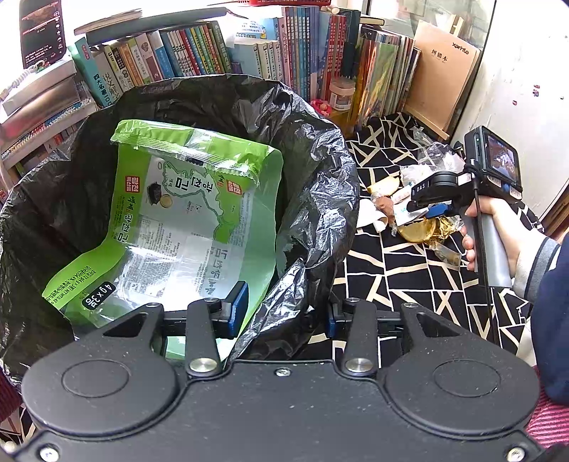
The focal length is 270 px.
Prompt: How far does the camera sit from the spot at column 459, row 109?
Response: 52.6 centimetres

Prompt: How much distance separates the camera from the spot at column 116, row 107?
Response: 20.8 centimetres

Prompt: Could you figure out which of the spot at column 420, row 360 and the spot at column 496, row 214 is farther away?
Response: The spot at column 496, row 214

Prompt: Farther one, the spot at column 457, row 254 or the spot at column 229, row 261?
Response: The spot at column 457, row 254

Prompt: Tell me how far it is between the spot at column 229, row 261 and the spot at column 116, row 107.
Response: 20.2 centimetres

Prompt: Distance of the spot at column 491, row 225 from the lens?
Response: 22.4 centimetres

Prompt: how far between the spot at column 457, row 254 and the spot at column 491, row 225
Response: 19.8 centimetres

